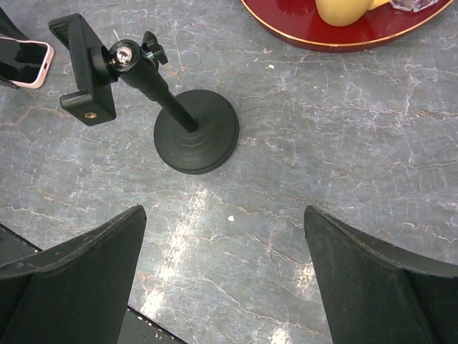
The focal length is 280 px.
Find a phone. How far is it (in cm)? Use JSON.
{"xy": [26, 60], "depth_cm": 43.4}
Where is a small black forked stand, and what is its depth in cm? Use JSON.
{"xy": [196, 127], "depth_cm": 34.4}
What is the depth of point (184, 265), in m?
0.34
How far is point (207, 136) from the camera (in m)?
0.34
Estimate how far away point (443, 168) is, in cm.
30.3
